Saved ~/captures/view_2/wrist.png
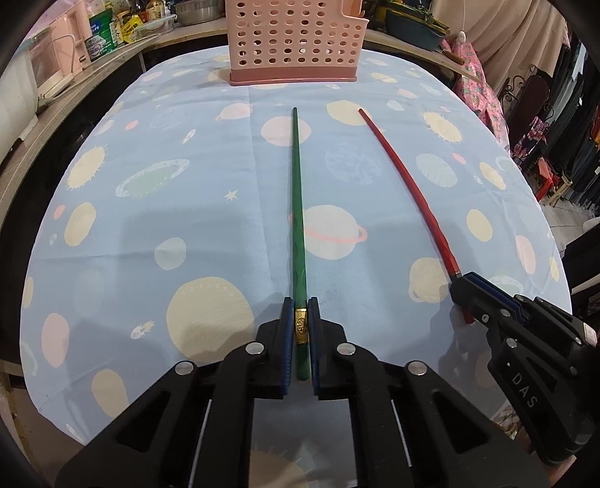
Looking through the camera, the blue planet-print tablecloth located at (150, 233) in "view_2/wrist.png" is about 14.2 centimeters away.
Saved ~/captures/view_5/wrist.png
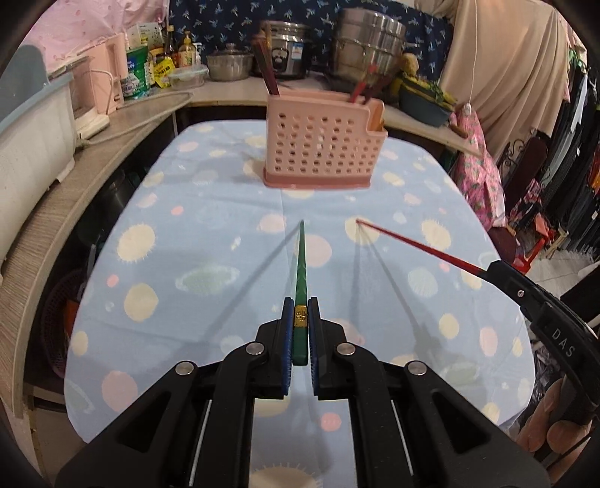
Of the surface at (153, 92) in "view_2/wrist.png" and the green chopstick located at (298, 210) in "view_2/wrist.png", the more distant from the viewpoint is the surface at (153, 92) in "view_2/wrist.png".
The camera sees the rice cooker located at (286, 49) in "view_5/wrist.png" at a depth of 64.3 centimeters.
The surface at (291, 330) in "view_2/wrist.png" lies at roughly 9.7 centimeters from the camera.
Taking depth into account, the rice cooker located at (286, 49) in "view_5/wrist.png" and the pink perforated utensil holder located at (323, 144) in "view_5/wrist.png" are 68.6 centimeters apart.
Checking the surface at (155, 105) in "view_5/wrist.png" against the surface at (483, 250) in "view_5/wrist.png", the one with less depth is the surface at (483, 250) in "view_5/wrist.png".
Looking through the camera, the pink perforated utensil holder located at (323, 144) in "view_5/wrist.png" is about 30.8 centimeters away.
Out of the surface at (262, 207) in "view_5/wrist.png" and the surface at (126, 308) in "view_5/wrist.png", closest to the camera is the surface at (126, 308) in "view_5/wrist.png".
